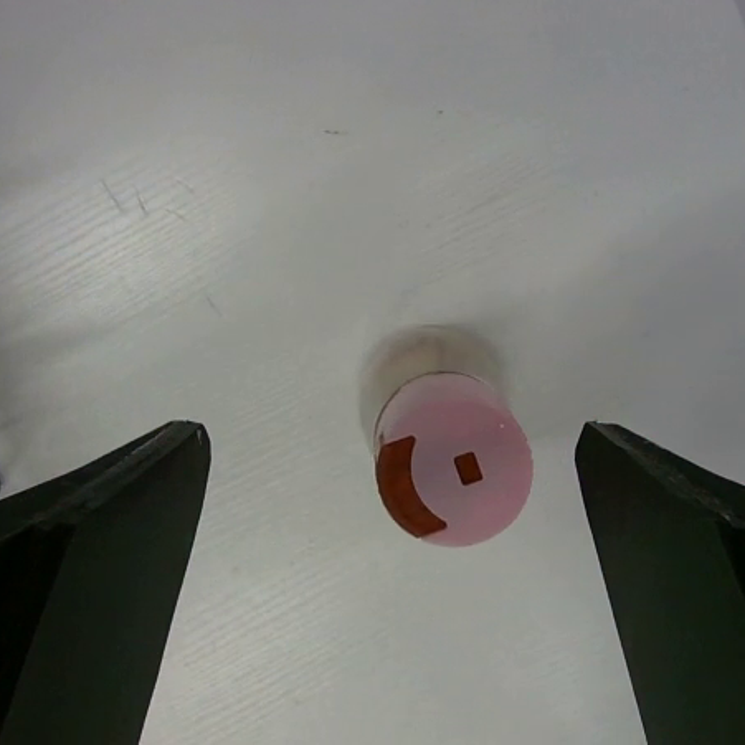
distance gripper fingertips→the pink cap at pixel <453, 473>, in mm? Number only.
51
